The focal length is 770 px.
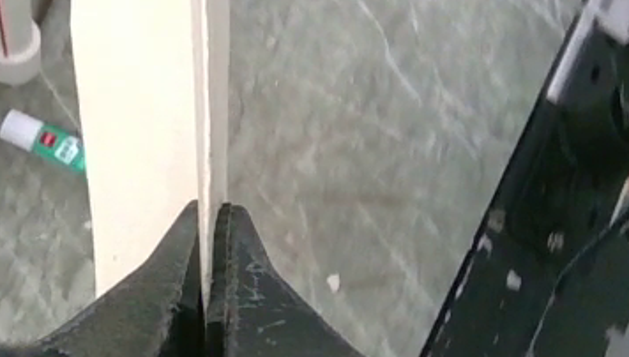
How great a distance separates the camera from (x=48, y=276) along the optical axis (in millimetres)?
449

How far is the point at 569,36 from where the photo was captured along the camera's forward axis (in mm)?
628

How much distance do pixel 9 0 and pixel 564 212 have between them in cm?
40.4

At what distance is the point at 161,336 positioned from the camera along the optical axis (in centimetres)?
8.3

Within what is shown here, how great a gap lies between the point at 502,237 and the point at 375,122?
12.1 centimetres

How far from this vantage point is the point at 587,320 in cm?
55.4

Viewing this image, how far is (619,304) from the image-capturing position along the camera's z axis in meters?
0.566

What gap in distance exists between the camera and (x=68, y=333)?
8.4 cm

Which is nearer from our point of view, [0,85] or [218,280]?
[218,280]

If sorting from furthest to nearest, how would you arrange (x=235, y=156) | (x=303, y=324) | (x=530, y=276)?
1. (x=530, y=276)
2. (x=235, y=156)
3. (x=303, y=324)

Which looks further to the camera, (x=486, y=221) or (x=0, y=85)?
(x=486, y=221)

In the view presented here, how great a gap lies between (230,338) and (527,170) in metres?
0.518

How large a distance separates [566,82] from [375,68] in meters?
0.161

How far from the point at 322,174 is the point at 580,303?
0.204m

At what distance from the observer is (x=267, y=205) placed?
19.89 inches

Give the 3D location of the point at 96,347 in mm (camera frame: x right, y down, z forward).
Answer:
(-23, 17, 79)

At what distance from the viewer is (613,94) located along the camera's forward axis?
0.527 meters

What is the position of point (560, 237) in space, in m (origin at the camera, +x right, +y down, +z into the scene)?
(0.174, 0.041, 0.562)

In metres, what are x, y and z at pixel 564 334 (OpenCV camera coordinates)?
(0.170, 0.106, 0.545)

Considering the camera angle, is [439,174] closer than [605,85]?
Yes

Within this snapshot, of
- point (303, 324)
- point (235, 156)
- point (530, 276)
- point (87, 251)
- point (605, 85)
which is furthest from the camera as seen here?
point (605, 85)

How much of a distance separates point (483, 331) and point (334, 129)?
6.62 inches

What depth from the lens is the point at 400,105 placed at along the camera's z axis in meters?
0.559
